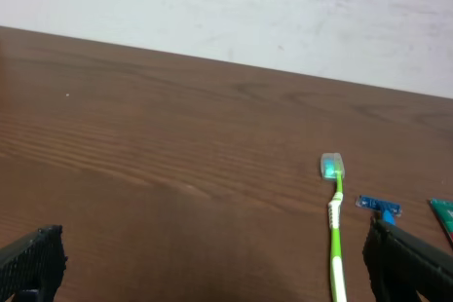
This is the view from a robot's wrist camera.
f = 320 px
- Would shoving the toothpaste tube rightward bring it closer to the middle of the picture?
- no
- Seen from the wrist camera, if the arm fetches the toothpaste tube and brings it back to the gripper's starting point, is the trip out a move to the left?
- no
